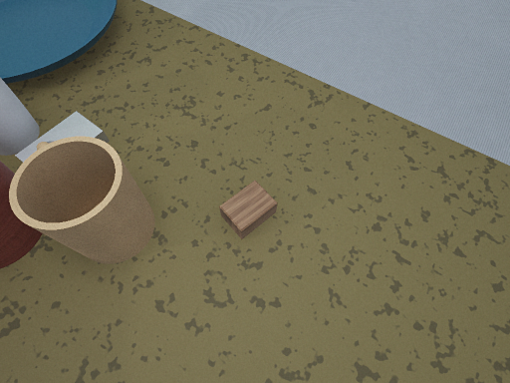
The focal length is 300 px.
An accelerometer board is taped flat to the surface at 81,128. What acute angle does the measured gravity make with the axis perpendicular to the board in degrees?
0°
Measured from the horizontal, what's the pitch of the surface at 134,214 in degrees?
89°
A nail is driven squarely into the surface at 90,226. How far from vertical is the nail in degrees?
90°
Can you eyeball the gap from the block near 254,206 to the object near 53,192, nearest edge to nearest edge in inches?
2.4in
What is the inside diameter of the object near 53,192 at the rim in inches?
2.5in
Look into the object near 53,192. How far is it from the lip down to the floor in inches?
3.3in
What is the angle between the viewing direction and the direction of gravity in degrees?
28°
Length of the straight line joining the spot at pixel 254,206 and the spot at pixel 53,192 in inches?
6.3in
